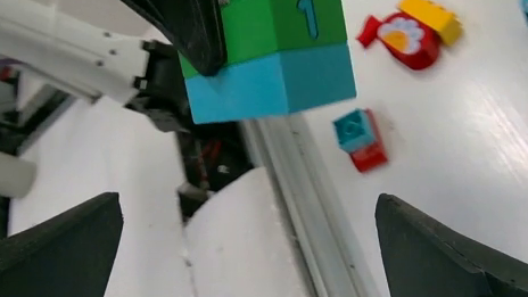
Q1. Which half of the photo would you search to find the yellow brick at pixel (432,15), left or right?
A) right
B) left
A1. A

Q2. To centre the yellow brick at pixel (432,15) in the next shot, should the wrist yaw right or left?
A) right
B) left
A2. A

